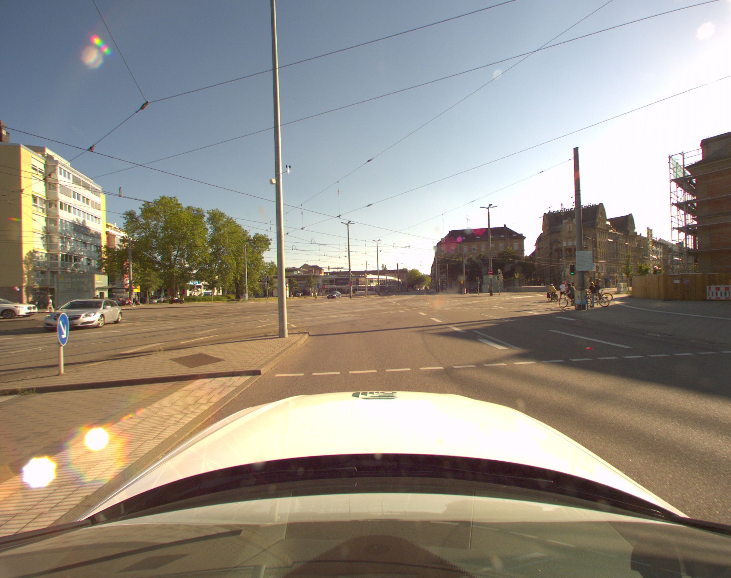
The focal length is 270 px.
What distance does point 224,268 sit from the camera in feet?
189

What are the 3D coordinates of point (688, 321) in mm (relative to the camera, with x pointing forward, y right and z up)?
(11042, 12831, -1365)

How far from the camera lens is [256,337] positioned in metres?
8.40

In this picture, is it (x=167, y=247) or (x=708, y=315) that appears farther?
(x=167, y=247)

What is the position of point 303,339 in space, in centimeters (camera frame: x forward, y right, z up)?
(819, -203, -154)

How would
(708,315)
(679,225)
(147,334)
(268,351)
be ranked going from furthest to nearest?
(679,225), (708,315), (147,334), (268,351)

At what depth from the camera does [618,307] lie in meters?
17.2

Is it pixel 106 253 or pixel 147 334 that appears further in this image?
pixel 106 253

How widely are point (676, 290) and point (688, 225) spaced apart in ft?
19.3

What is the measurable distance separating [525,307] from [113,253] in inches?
2443

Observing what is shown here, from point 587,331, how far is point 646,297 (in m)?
21.7

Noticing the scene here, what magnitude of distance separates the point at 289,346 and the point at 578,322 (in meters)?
12.6

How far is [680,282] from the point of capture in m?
21.1

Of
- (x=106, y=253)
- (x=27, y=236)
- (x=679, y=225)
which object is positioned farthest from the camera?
(x=106, y=253)

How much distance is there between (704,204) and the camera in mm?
22393

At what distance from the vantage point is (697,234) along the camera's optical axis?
2269 centimetres

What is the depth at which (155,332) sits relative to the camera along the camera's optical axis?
11.4 meters

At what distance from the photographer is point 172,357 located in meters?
6.14

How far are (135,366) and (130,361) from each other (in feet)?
1.90

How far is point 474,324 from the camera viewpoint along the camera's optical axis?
12.1 metres

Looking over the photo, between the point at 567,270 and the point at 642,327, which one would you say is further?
the point at 567,270

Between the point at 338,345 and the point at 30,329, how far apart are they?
754 inches

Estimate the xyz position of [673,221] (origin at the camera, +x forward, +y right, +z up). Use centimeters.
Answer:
(2285, 2530, 542)
